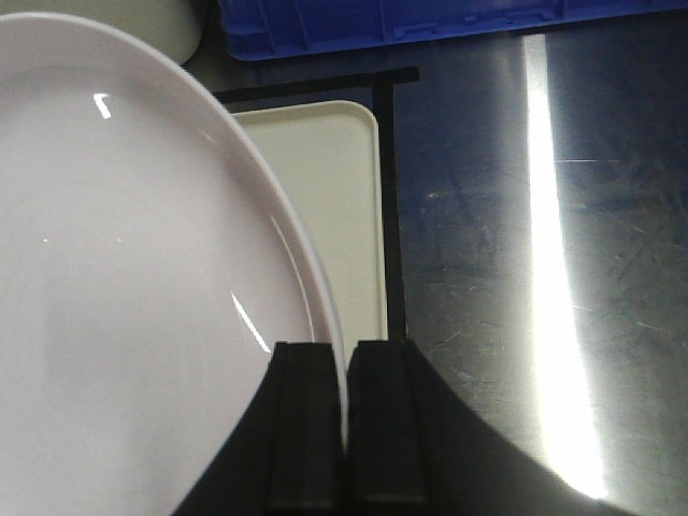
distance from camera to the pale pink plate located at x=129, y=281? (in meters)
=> 0.169 metres.
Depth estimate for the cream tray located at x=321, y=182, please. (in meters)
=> 0.378 metres.
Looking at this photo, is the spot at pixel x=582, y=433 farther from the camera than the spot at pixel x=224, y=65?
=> No.
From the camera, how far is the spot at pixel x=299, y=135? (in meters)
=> 0.405 metres.
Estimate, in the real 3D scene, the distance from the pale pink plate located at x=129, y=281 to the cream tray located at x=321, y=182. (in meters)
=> 0.222 metres.
